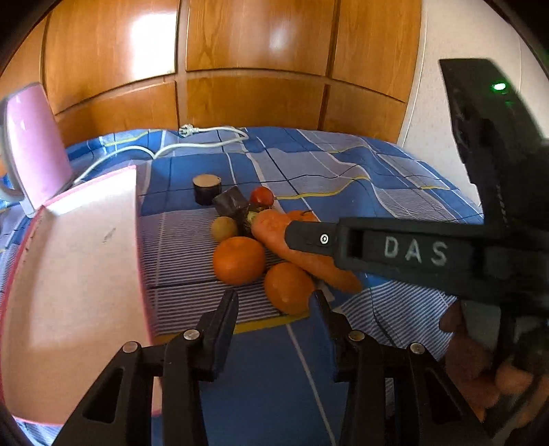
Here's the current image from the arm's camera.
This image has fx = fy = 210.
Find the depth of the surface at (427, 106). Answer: From where the picture was taken, the surface at (427, 106) is about 479 mm away.
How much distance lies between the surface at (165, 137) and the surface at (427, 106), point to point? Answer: The straight-line distance between the surface at (165, 137) and the surface at (427, 106) is 818 mm.
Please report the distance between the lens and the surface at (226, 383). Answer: From the lens, the surface at (226, 383) is about 104 mm away.
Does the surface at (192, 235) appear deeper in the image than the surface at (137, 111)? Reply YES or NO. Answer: NO.
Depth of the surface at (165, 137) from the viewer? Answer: Looking through the camera, the surface at (165, 137) is about 373 mm away.
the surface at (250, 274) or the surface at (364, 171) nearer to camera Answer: In the depth comparison of the surface at (250, 274) and the surface at (364, 171), the closer one is the surface at (250, 274).
